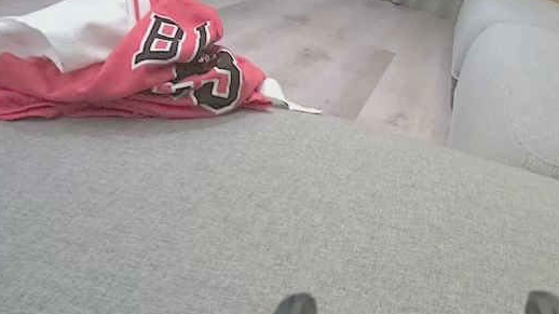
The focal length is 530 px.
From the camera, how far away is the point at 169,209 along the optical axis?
0.967 feet

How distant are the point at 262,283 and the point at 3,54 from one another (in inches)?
9.34

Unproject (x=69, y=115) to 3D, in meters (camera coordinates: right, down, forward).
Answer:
(-0.131, -0.023, 0.394)

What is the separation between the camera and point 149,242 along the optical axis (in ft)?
0.88

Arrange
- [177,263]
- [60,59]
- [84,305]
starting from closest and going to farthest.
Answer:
1. [84,305]
2. [177,263]
3. [60,59]

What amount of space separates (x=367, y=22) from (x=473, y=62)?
1.60 meters

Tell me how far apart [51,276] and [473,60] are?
4.214ft

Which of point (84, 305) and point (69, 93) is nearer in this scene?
point (84, 305)

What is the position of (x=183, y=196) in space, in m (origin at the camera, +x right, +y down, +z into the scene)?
(-0.050, 0.023, 0.308)

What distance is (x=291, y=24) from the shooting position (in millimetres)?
2483

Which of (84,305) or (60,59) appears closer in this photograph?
(84,305)

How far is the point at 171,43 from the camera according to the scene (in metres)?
0.40

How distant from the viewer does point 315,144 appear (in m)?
0.41

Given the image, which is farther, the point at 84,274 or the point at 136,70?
the point at 136,70

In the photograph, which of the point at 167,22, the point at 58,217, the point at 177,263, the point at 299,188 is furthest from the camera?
the point at 167,22

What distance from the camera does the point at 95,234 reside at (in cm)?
27.1

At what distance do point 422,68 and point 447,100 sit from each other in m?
0.36

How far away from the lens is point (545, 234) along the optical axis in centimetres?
31.6

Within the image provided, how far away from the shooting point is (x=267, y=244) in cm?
27.5

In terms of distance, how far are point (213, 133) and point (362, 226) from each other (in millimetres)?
142

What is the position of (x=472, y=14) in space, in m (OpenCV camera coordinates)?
(0.736, -0.556, 2.053)

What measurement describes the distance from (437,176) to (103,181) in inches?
8.54

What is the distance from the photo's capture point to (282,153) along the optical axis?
1.233 feet
